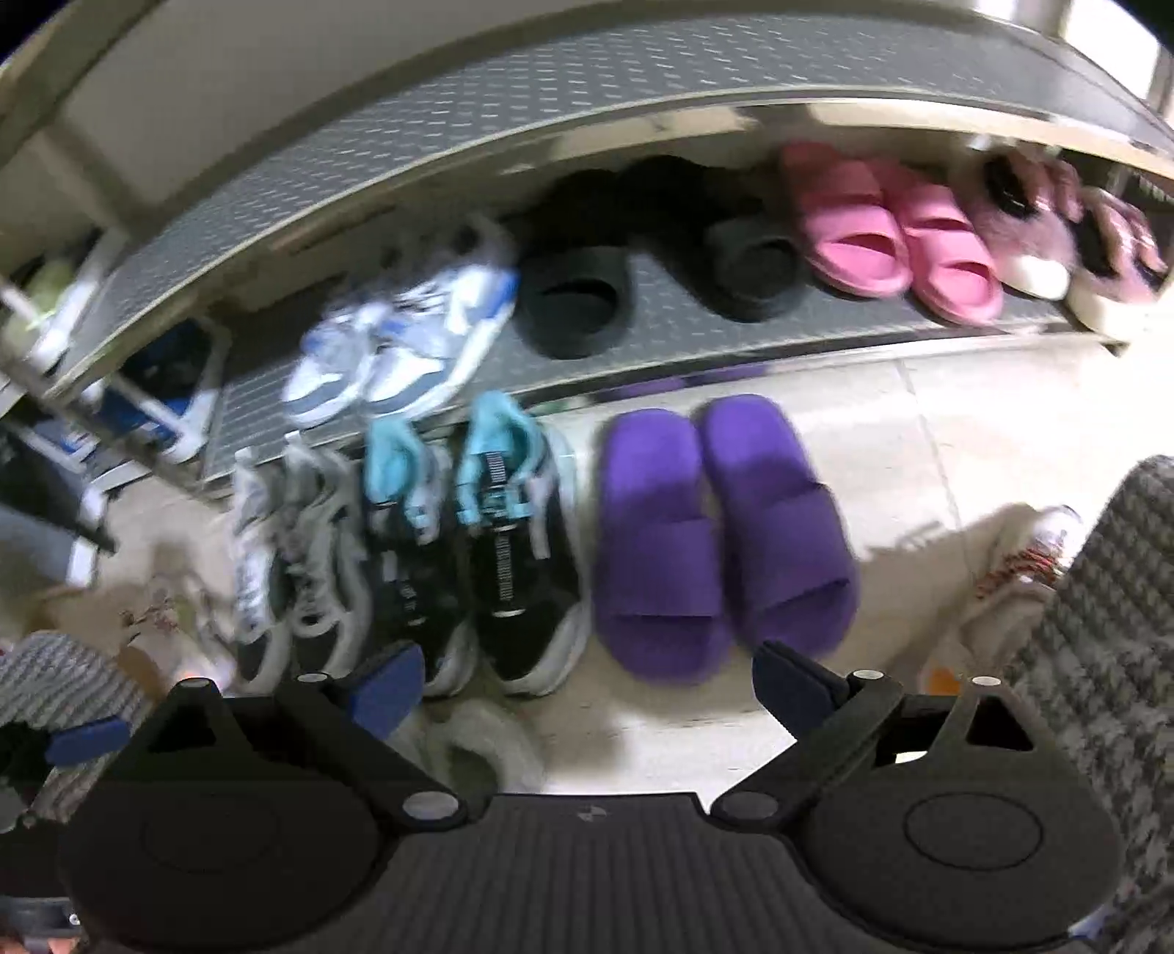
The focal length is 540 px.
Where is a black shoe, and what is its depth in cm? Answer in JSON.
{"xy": [515, 485], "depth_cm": 42.3}
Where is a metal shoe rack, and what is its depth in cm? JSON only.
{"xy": [495, 124], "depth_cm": 26.7}
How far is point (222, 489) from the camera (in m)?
0.59
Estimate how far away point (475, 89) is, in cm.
30.0
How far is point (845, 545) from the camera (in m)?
0.38
